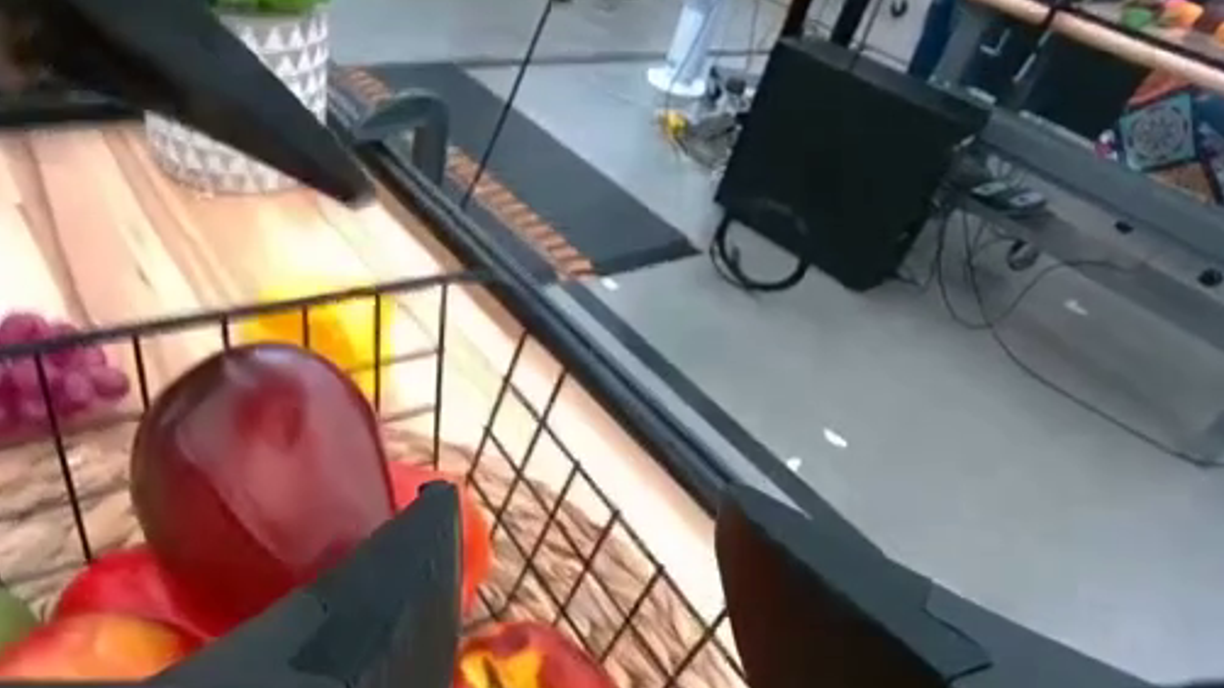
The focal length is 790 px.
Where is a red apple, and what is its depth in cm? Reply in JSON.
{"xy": [257, 459], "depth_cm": 22.7}
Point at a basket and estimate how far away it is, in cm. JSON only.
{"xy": [30, 511], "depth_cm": 34.0}
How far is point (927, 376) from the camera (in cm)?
212.3
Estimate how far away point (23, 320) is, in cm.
36.7
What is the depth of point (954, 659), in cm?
6.0
